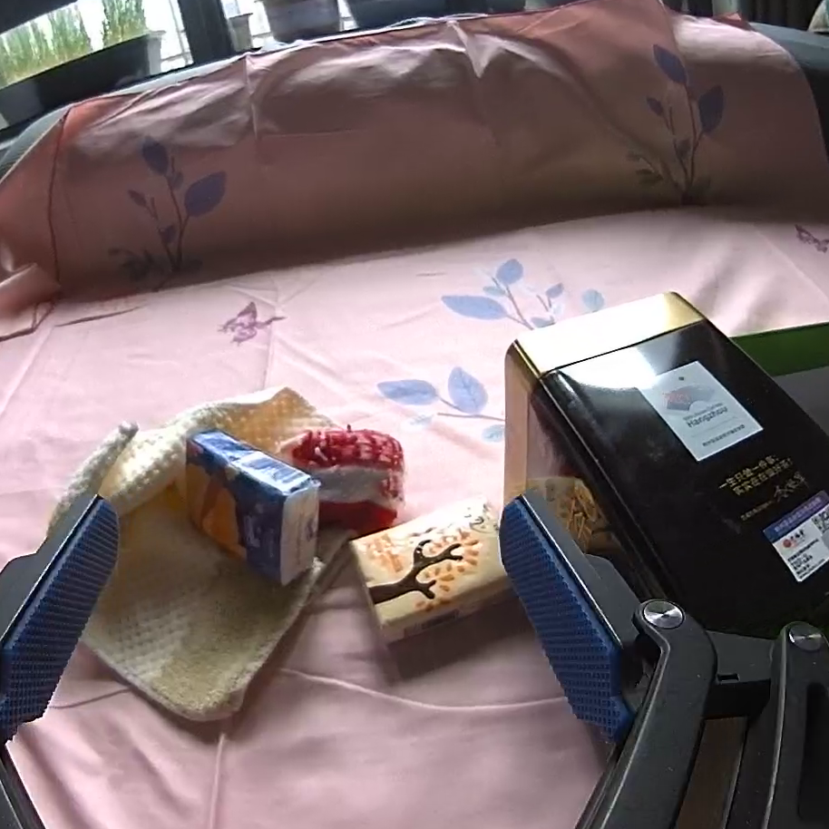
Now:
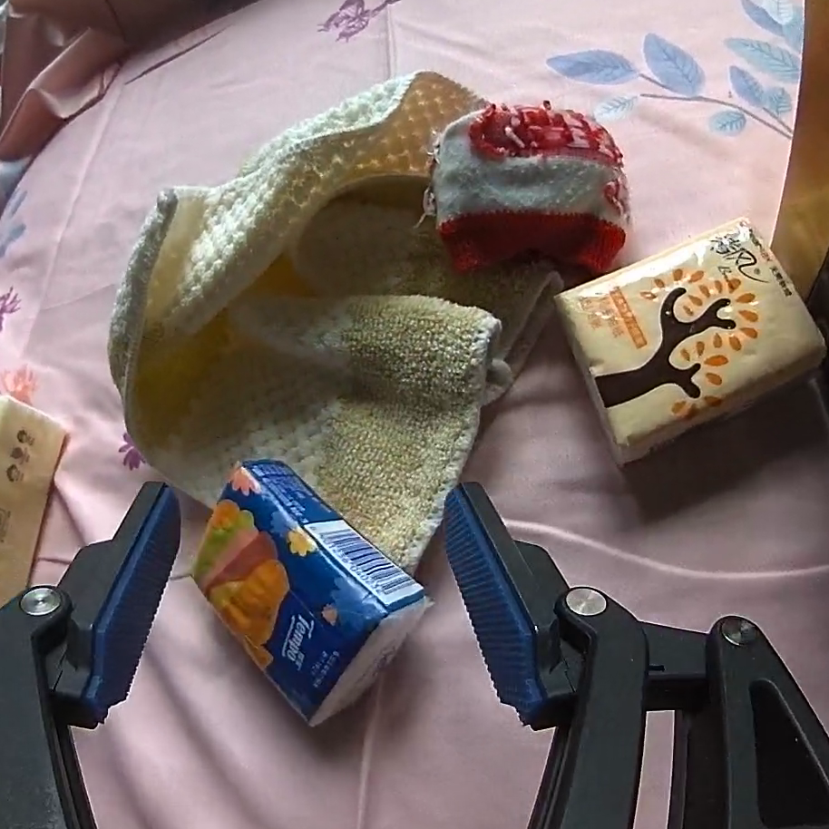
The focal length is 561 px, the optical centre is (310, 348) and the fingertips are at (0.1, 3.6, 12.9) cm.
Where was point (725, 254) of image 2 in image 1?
[464, 517]
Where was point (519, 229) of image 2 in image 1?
[323, 508]
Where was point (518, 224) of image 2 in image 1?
[322, 506]
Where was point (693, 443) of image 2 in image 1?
[438, 630]
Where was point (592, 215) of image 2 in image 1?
[370, 501]
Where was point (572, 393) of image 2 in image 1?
[359, 601]
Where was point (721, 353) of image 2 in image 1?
[451, 574]
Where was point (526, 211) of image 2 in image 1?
[325, 500]
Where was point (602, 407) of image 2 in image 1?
[373, 606]
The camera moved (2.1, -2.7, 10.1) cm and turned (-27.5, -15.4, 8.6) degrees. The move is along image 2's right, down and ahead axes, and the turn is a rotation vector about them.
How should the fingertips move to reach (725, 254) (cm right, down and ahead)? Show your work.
In image 1: (464, 517)
Lens distortion: too large to triangulate
Estimated depth: about 12.8 cm
Right of the camera: about 12.0 cm
Down from the camera: about -2.7 cm
From the fingertips = (right, down, depth) - fingertips = (12.0, -2.7, 12.8) - (0.1, 3.6, 12.9) = (11.9, -6.3, -0.1) cm
Between the fingers? no
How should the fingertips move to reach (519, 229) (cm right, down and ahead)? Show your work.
In image 1: (323, 508)
Lens distortion: too large to triangulate
Estimated depth: about 15.9 cm
Right of the camera: about 6.3 cm
Down from the camera: about -3.6 cm
From the fingertips = (right, down, depth) - fingertips = (6.3, -3.6, 15.9) - (0.1, 3.6, 12.9) = (6.2, -7.2, 3.0) cm
Between the fingers? no
